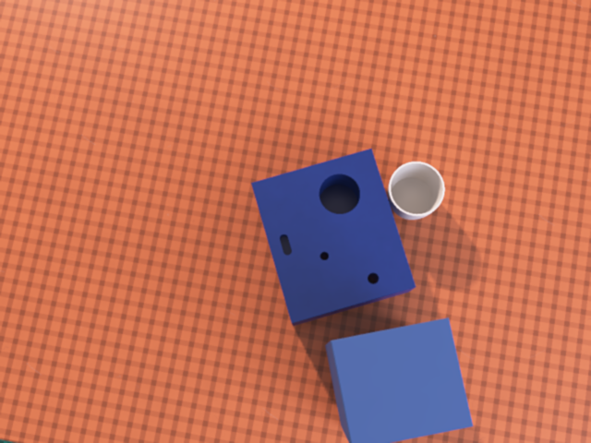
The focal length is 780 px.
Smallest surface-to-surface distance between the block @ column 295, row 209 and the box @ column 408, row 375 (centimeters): 3.0
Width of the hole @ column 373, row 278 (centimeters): 1.2
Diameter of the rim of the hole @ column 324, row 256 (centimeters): 0.9
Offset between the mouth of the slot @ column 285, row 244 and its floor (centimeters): 1.3
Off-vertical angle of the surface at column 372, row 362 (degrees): 90
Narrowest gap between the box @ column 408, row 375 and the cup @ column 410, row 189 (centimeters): 11.4
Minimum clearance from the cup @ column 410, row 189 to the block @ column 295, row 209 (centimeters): 0.4
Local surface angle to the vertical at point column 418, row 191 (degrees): 90
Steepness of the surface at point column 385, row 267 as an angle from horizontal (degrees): 0
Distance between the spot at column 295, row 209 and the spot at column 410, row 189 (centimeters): 13.9
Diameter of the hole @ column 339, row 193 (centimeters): 4.3
